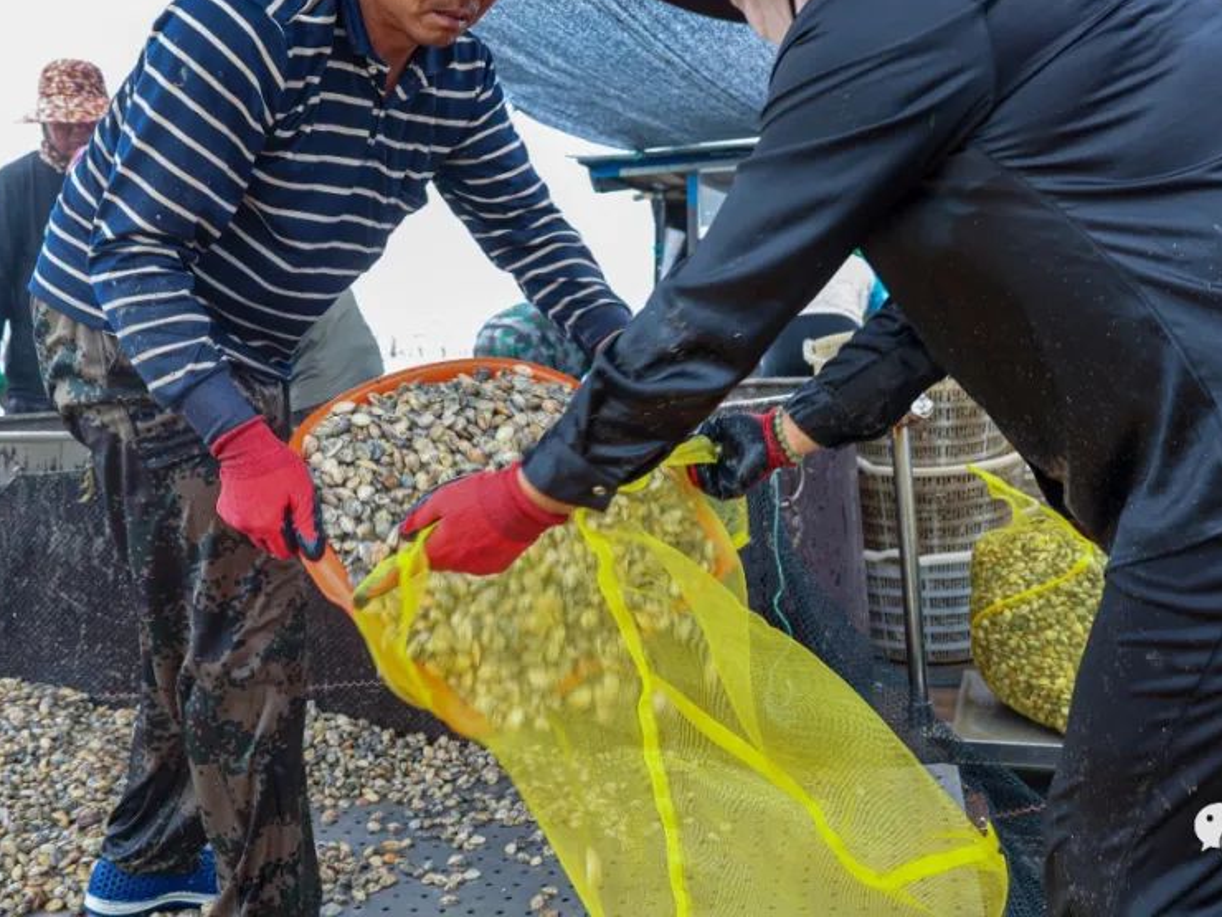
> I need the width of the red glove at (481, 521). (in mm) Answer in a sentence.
A grasp on the red glove at (481, 521) requires a jaw opening of about 101 millimetres.
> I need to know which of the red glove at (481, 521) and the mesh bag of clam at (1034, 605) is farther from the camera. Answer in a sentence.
Comparing the mesh bag of clam at (1034, 605) and the red glove at (481, 521), the more distant object is the mesh bag of clam.
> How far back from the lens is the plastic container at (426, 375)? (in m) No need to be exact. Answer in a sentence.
The plastic container at (426, 375) appears at a camera distance of 1.87 metres.
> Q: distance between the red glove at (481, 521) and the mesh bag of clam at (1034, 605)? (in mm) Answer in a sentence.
distance from the red glove at (481, 521) to the mesh bag of clam at (1034, 605) is roughly 1427 millimetres
